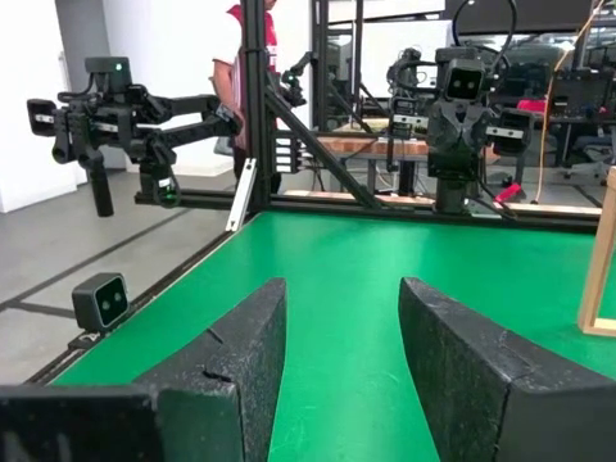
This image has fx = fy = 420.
depth order pixel (546,372) vs pixel (388,295) - farther ... Pixel (388,295)
pixel (457,349) distance from lens ... 0.076 m
Euclidean distance pixel (330,354) to pixel (388,295) ... 0.140 m
